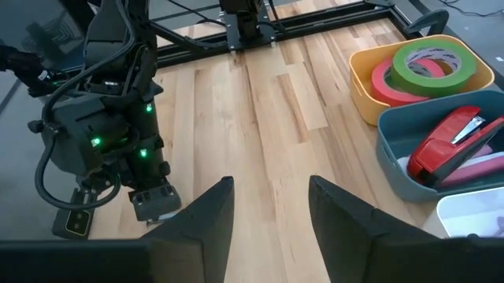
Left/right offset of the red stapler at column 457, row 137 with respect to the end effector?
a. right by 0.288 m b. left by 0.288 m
a
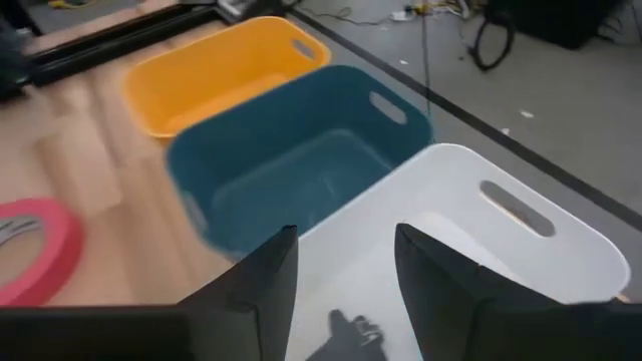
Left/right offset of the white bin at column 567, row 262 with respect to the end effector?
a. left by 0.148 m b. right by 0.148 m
b
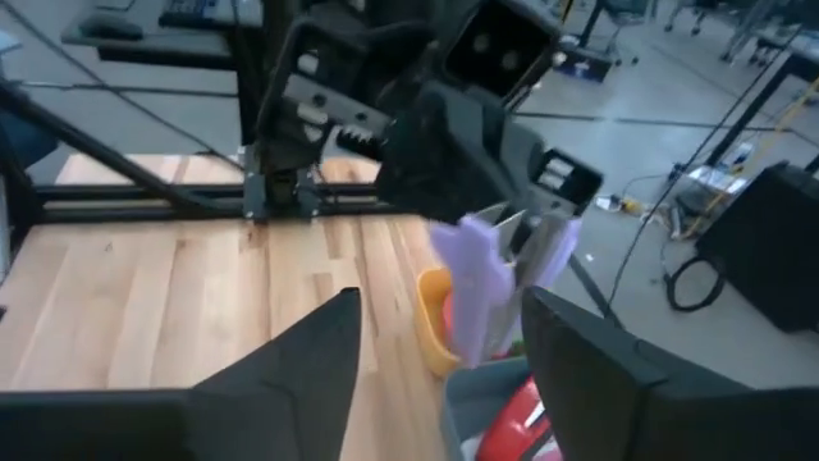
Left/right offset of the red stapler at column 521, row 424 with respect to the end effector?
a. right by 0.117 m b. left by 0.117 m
a
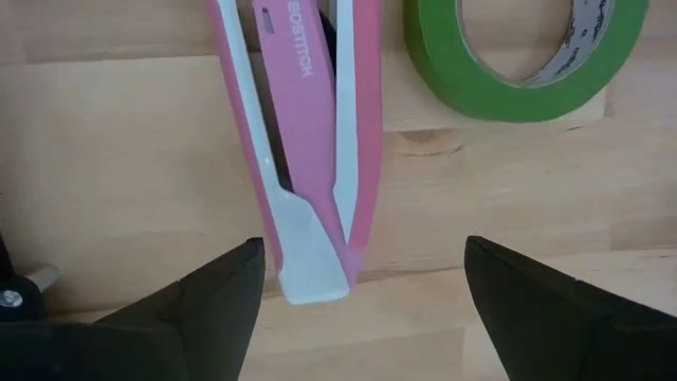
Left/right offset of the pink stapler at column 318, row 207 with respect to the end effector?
Left by 0.019 m.
